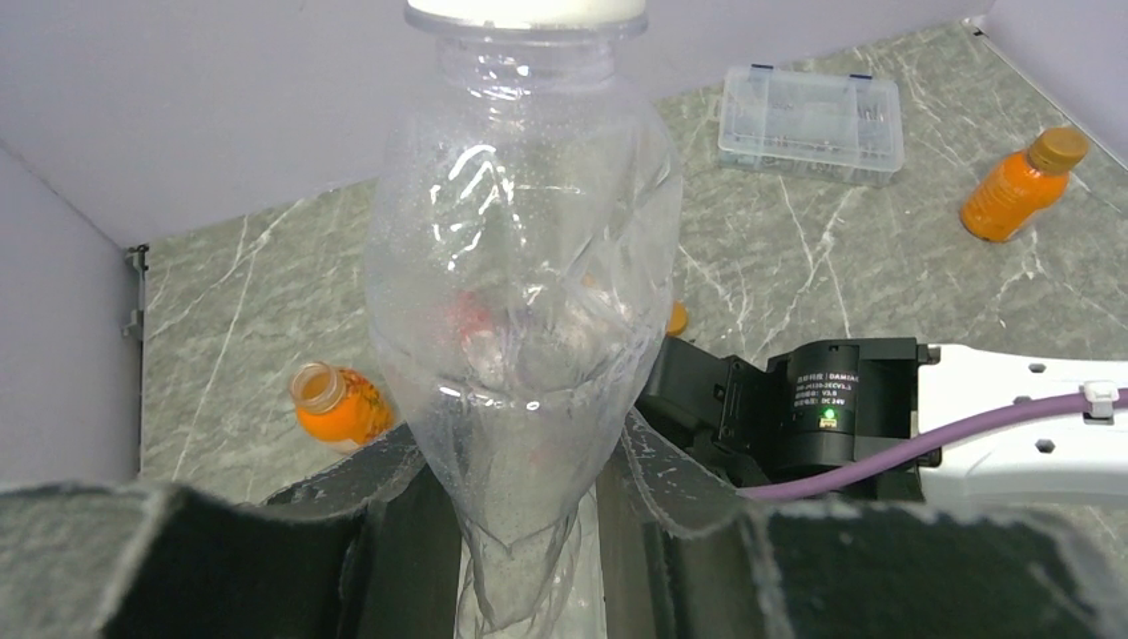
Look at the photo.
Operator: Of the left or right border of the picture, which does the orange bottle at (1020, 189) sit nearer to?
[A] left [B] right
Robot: [B] right
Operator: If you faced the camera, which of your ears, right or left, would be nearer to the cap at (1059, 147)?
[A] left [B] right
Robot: [A] left
